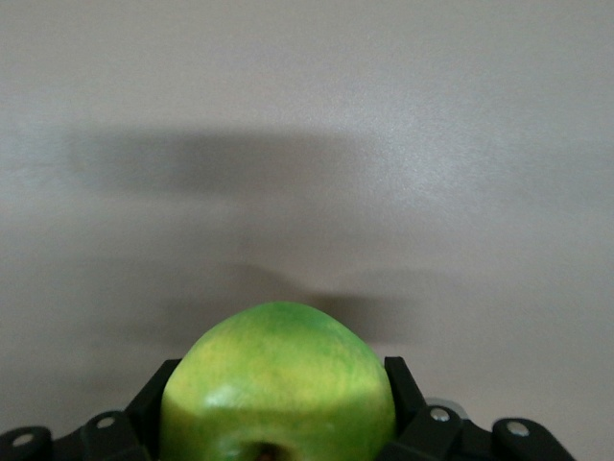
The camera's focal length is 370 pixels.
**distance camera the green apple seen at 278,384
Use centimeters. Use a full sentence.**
Relative to the camera, the green apple seen at 278,384 sits at a depth of 10.8 cm.

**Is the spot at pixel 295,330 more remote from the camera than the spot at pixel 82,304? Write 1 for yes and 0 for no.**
0

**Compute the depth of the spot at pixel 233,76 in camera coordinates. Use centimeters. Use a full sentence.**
Looking through the camera, the spot at pixel 233,76 is about 18.3 cm away.

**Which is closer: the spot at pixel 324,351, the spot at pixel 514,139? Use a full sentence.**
Out of the spot at pixel 324,351 and the spot at pixel 514,139, closest to the camera is the spot at pixel 324,351.

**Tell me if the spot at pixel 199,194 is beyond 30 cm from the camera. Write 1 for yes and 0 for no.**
0

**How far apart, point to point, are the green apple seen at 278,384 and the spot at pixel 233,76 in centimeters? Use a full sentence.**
The actual distance between the green apple seen at 278,384 and the spot at pixel 233,76 is close to 14.5 cm.

